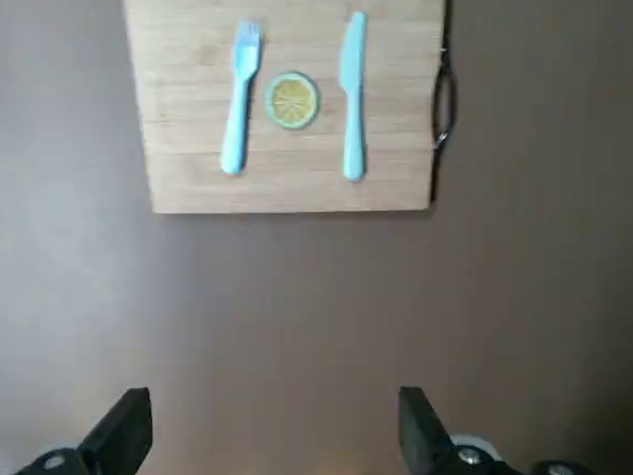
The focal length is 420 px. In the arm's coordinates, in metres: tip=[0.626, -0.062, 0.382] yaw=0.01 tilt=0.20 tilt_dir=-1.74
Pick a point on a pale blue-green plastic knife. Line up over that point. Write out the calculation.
Pale blue-green plastic knife: pixel (355, 40)
Where the gripper would land: (306, 194)
Error right in the image ≈ 0.053 m
Error up in the image ≈ 0.167 m
Image right, in the arm's axes = (cos(yaw), sin(yaw)) = (cos(0.01), sin(0.01)) = (1.000, 0.010)
Image up, in the arm's axes = (-sin(yaw), cos(yaw)) = (-0.010, 1.000)
Move = error right × image right + error up × image up = 0.053 × (1.000, 0.010) + 0.167 × (-0.010, 1.000) = (0.051, 0.168) m
Goal = tip + move = (0.626, -0.062) + (0.051, 0.168) = (0.677, 0.106) m
Length of the move = √(0.051² + 0.168²) = 0.176 m
Lined up before the move (within 0.02 m)? 0.176 ≥ 0.02, so no
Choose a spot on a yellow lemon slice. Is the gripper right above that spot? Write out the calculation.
Yellow lemon slice: pixel (292, 92)
Where the gripper would land: (306, 194)
Error right in the image ≈ -0.016 m
Error up in the image ≈ 0.115 m
Image right, in the arm's axes = (cos(yaw), sin(yaw)) = (cos(0.01), sin(0.01)) = (1.000, 0.010)
Image up, in the arm's axes = (-sin(yaw), cos(yaw)) = (-0.010, 1.000)
Move = error right × image right + error up × image up = -0.016 × (1.000, 0.010) + 0.115 × (-0.010, 1.000) = (-0.017, 0.115) m
Goal = tip + move = (0.626, -0.062) + (-0.017, 0.115) = (0.609, 0.053) m
Length of the move = √((-0.017)² + 0.115²) = 0.116 m
Lined up (within 0.02 m)? 0.116 ≥ 0.02, so no
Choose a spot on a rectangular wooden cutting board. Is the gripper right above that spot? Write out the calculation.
Rectangular wooden cutting board: pixel (181, 27)
Where the gripper would land: (306, 194)
Error right in the image ≈ -0.135 m
Error up in the image ≈ 0.183 m
Image right, in the arm's axes = (cos(yaw), sin(yaw)) = (cos(0.01), sin(0.01)) = (1.000, 0.010)
Image up, in the arm's axes = (-sin(yaw), cos(yaw)) = (-0.010, 1.000)
Move = error right × image right + error up × image up = -0.135 × (1.000, 0.010) + 0.183 × (-0.010, 1.000) = (-0.137, 0.182) m
Goal = tip + move = (0.626, -0.062) + (-0.137, 0.182) = (0.489, 0.120) m
Length of the move = √((-0.137)² + 0.182²) = 0.228 m
Lined up (within 0.02 m)? 0.228 ≥ 0.02, so no
